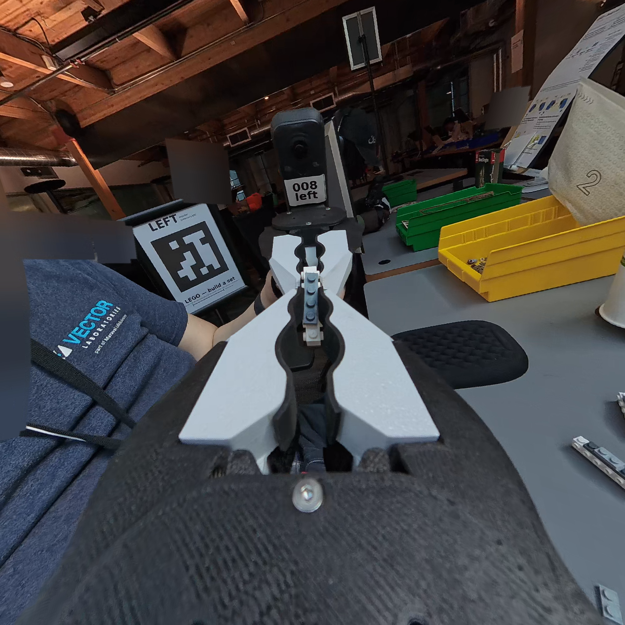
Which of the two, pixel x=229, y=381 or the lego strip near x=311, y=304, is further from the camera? the lego strip near x=311, y=304
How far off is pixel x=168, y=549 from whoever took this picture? 4.3 cm
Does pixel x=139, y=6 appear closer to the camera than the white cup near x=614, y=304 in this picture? no
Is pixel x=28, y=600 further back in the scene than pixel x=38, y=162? no
